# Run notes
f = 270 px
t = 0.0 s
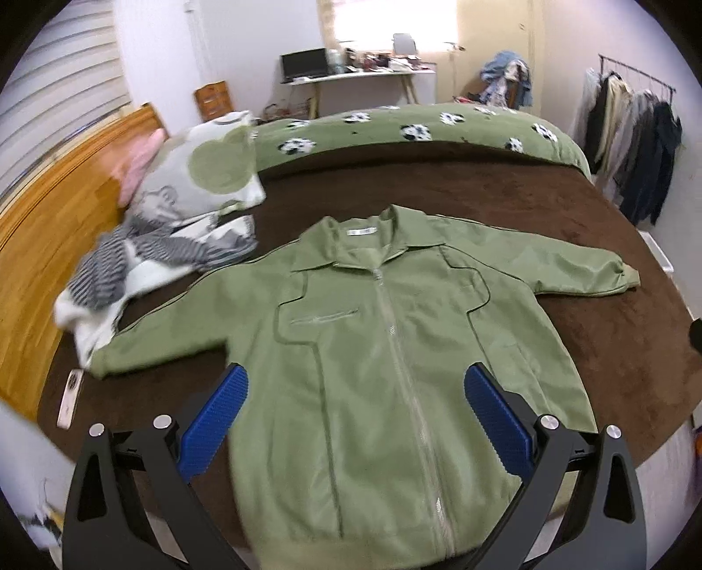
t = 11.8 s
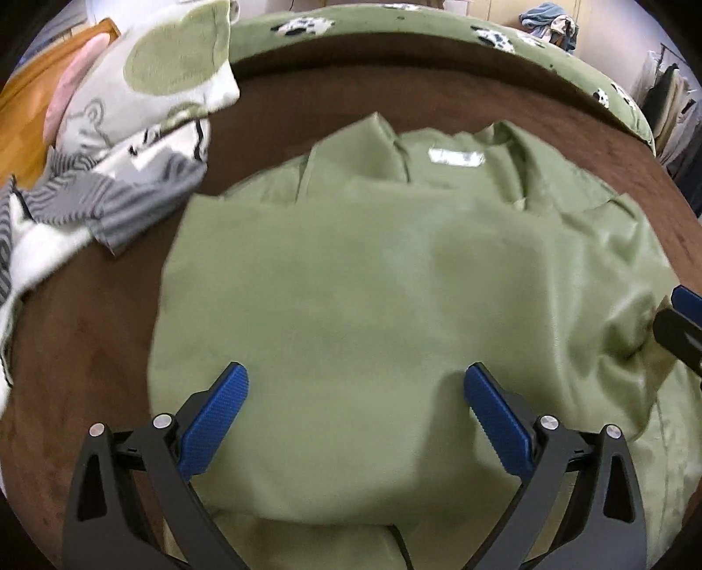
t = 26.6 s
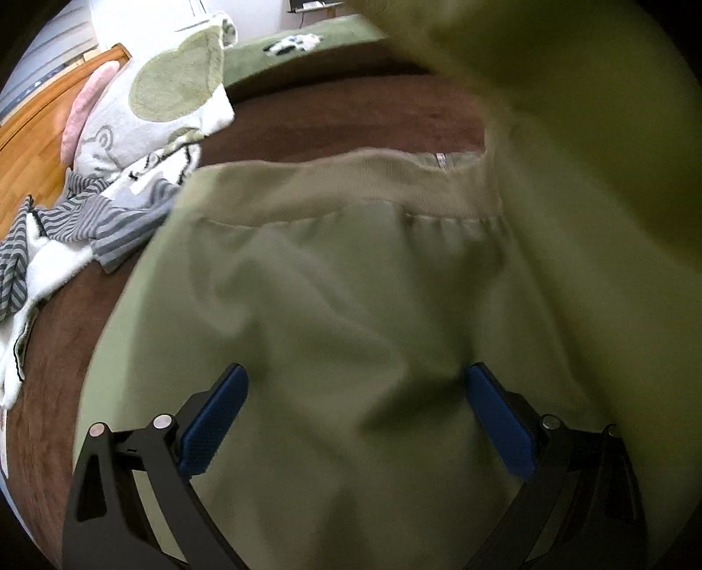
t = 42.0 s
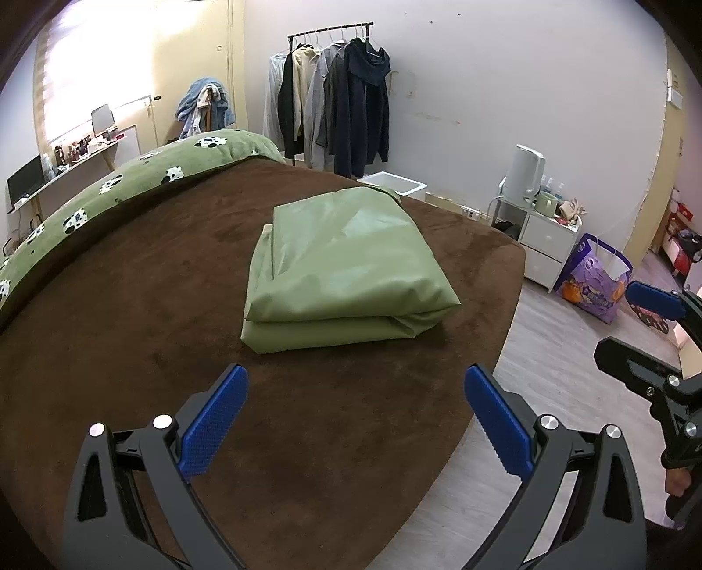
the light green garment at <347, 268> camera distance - 32.6 cm.
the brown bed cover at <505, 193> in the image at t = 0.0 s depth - 66.6 cm.
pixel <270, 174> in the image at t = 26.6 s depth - 17.3 cm.
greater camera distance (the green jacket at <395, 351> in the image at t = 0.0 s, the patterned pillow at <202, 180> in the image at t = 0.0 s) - The patterned pillow.
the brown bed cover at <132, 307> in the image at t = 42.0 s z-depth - 37.3 cm.
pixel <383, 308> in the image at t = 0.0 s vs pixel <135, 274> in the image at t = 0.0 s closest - Pixel <383, 308> in the image at t = 0.0 s.
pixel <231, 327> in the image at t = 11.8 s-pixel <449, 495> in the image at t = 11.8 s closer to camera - Pixel <449, 495> in the image at t = 11.8 s.
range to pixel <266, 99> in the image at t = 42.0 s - 124.2 cm.
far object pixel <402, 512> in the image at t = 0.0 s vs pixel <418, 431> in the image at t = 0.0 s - Pixel <418, 431> in the image at t = 0.0 s.
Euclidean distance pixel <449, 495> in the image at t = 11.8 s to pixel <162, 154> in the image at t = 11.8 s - 39.4 cm.
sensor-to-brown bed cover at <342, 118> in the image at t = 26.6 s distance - 30.2 cm.
